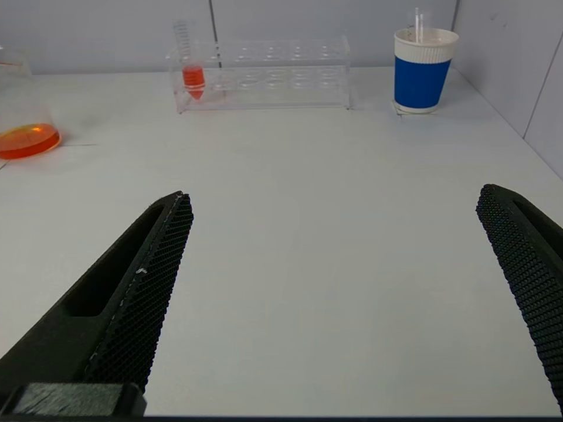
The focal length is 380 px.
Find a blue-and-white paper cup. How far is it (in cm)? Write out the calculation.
Position in the image: (421, 57)
Endpoints: (425, 113), (426, 29)
Span in pixels = sqrt((426 - 425)^2 + (113 - 29)^2) = 84 px
Physical span: about 10.7 cm
Depth = focal length * physical span / span in pixels = 380 * 10.7 / 84 = 48.4 cm
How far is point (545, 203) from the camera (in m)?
0.35
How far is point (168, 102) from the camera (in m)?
0.55
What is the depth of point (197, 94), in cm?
52.4
